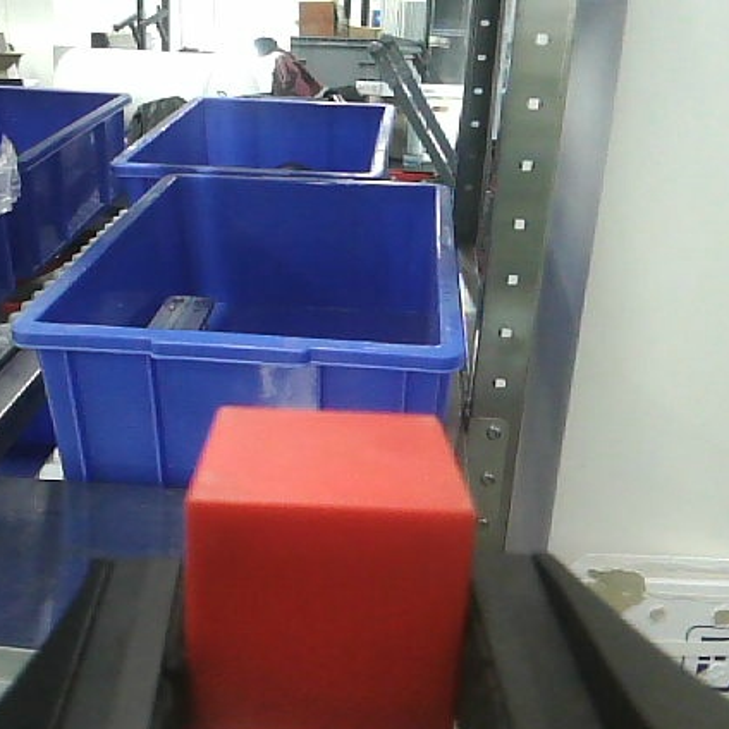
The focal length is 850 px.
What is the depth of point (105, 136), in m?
1.367
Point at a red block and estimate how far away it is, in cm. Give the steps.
Location: (332, 523)
Edges: (187, 571), (469, 581)
Apparent size = √((469 − 187)² + (581 − 571)²) = 282 px
True size ≈ 3.2 cm
Depth = focal length × true size ÷ apparent size = 850 × 3.2 ÷ 282 = 9.6 cm
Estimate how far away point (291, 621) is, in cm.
9.7
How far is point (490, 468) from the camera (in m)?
0.777
